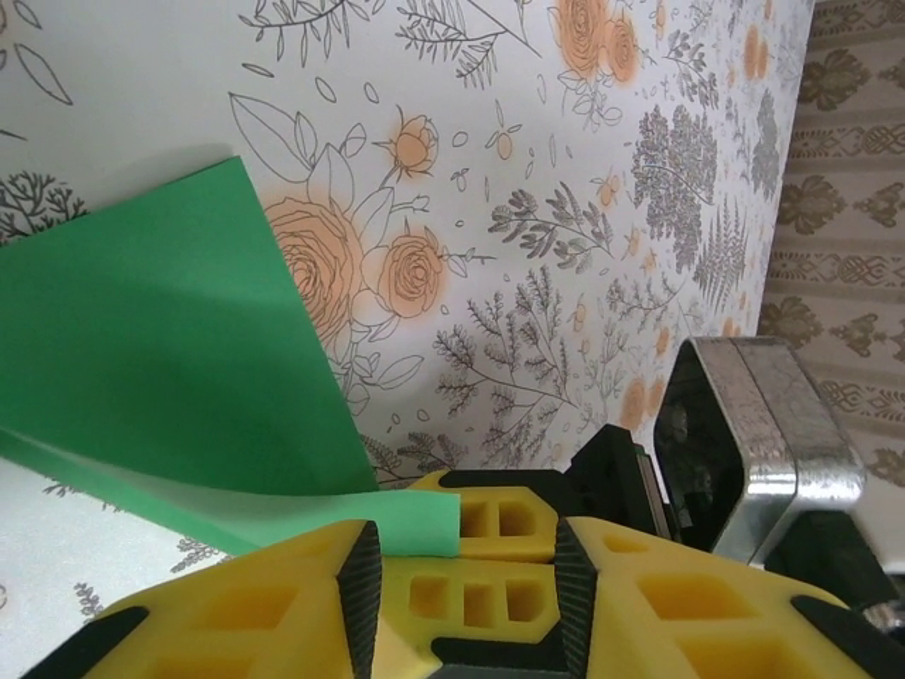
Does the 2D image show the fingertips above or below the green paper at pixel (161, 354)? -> In the 2D image, the fingertips are below the green paper at pixel (161, 354).
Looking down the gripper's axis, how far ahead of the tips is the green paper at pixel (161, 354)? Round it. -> About 3 centimetres, forward only.
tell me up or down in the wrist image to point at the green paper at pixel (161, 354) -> Up, toward the green paper at pixel (161, 354).
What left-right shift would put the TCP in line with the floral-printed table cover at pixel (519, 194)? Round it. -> Just about 2 centimetres right.
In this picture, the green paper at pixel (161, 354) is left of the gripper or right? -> Left, that's it.
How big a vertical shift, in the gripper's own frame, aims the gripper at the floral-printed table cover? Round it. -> Nudge it 3 centimetres up.
